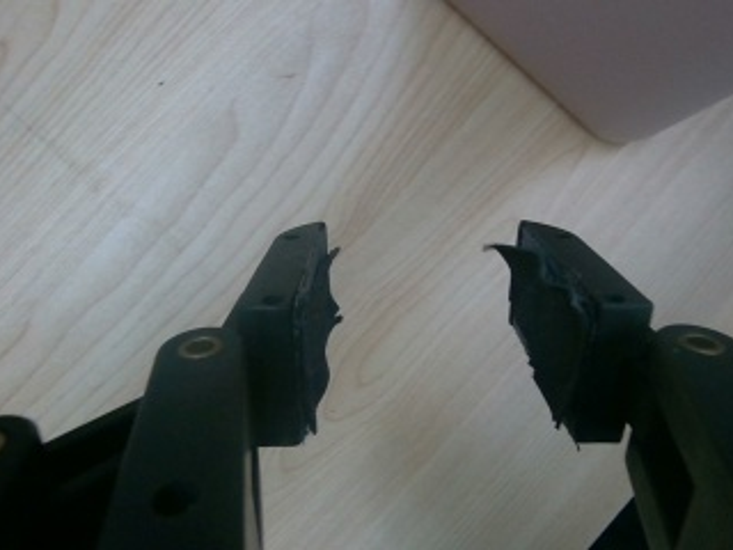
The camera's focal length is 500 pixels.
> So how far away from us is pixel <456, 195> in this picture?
About 22.5 centimetres.
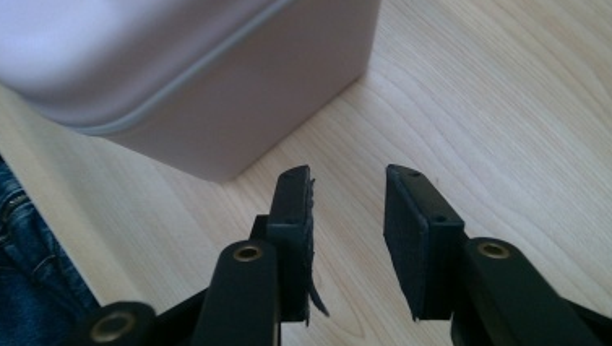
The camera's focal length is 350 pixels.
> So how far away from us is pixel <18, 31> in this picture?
About 9.7 centimetres.
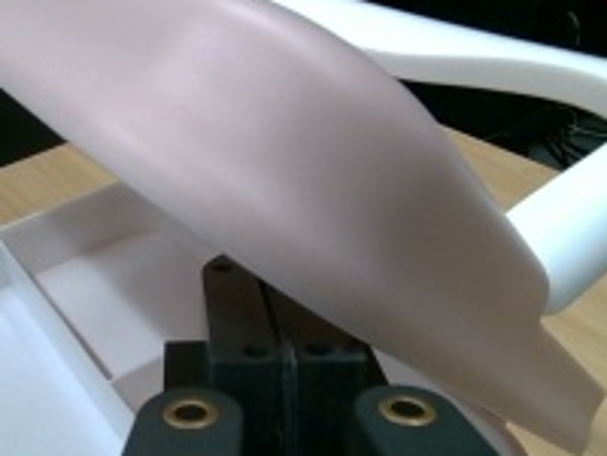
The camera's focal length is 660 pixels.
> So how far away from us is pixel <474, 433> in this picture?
About 6.8 centimetres.
